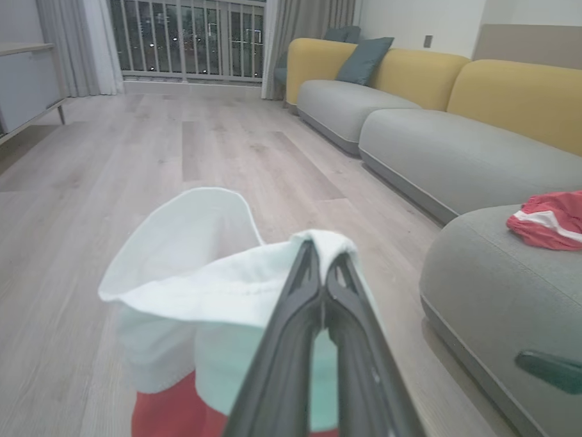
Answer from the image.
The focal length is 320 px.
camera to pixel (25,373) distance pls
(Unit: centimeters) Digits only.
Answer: 71.7
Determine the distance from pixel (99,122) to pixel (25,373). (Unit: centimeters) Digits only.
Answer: 226.8
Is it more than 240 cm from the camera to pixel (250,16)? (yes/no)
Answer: yes
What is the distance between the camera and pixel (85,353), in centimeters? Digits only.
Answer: 76.4
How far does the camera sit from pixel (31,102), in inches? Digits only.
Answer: 71.4
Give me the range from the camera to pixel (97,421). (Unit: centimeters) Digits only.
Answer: 63.3
